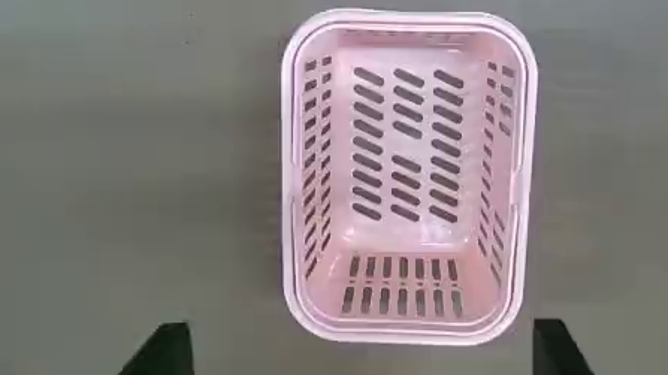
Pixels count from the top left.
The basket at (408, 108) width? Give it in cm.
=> 19.5
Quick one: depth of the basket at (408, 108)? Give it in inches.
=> 23.8
